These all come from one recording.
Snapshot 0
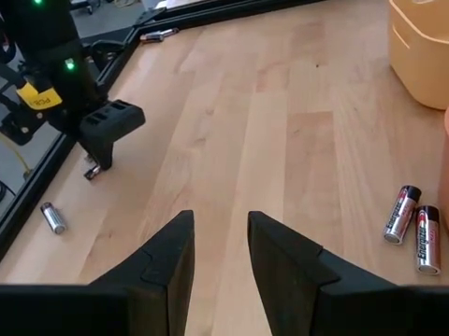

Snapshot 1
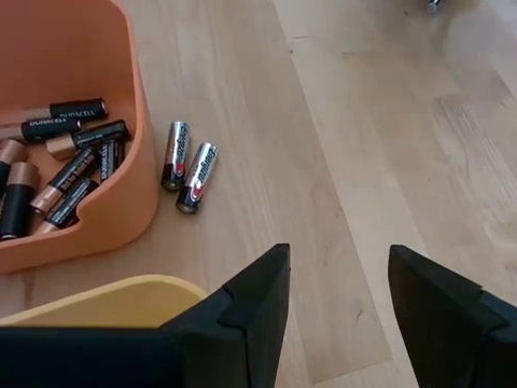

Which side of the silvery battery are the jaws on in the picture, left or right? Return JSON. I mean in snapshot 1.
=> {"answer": "right"}
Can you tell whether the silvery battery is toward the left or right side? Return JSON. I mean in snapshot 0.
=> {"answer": "right"}
